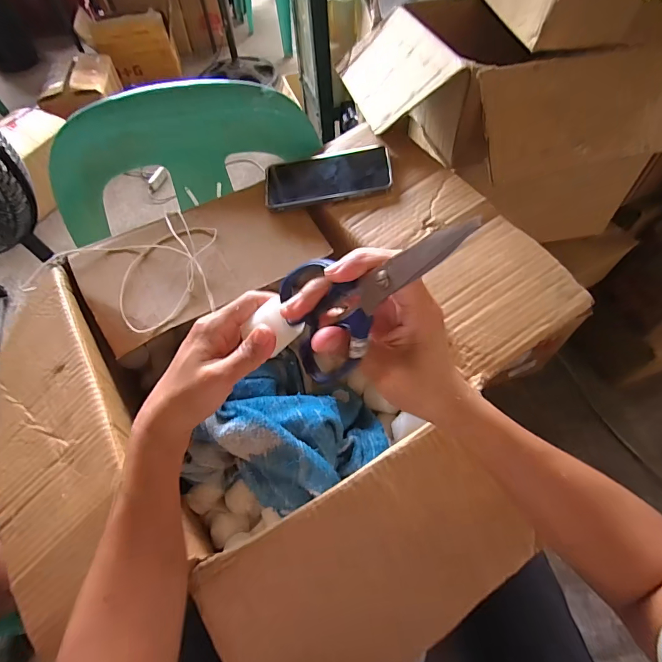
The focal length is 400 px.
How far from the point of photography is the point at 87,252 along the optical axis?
1.629ft

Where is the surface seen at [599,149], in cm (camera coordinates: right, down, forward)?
(38.1, -25.7, 56.5)

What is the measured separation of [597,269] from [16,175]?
120.3cm

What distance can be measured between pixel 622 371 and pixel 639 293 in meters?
0.220

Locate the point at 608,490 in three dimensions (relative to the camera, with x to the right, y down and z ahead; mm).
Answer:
(195, 113, 280)

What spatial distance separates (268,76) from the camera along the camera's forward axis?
225.7cm

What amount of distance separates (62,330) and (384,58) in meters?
0.603

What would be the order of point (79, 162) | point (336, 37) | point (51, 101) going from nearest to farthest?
point (79, 162) < point (336, 37) < point (51, 101)

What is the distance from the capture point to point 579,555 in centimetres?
28.8

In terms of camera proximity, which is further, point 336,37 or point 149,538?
point 336,37

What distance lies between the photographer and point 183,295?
0.489 meters

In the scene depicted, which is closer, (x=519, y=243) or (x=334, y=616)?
(x=334, y=616)

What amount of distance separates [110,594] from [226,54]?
2.675m

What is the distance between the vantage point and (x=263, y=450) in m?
0.433

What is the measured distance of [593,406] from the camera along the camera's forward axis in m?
1.099

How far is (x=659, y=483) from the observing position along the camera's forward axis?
3.239ft

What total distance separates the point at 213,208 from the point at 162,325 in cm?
19.0

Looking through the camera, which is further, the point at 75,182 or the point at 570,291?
the point at 75,182

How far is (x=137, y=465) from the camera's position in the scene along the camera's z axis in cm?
28.0

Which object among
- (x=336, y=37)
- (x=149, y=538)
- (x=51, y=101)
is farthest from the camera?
(x=51, y=101)

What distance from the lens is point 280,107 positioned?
564 millimetres

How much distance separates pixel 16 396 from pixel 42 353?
2.07 inches

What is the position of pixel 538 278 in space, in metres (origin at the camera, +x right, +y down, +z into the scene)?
(0.234, -0.059, 0.449)
